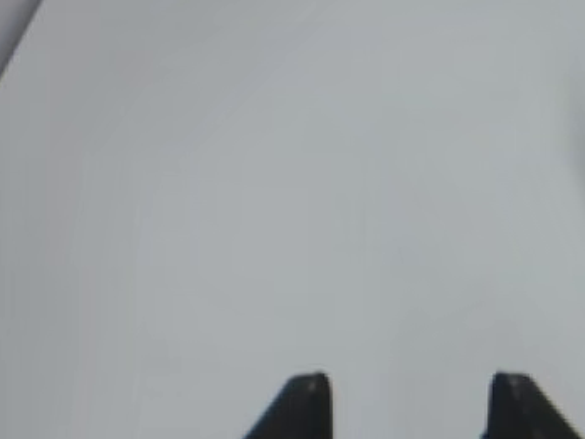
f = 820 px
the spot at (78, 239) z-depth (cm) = 46.8
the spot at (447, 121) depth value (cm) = 50.0
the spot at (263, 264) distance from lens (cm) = 44.1
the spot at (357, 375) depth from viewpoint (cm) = 39.1
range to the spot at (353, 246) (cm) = 44.3
